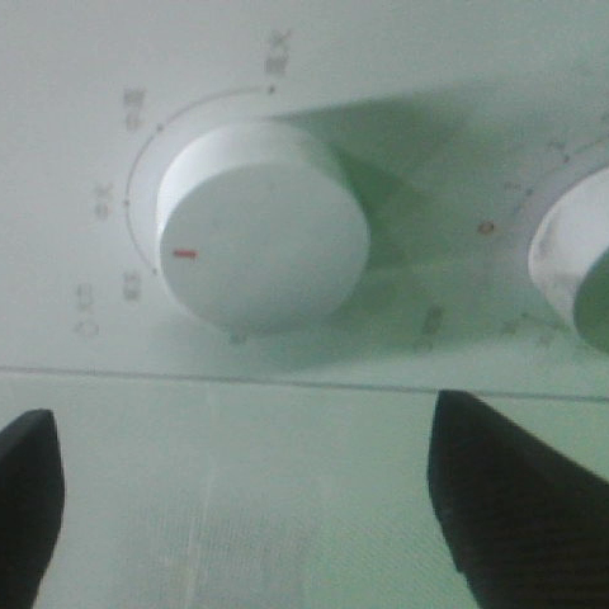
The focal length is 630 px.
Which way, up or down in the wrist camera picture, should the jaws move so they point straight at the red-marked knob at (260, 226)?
up
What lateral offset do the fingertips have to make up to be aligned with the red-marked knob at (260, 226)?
0.5 centimeters to the right
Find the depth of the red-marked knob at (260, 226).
~10.5 centimeters
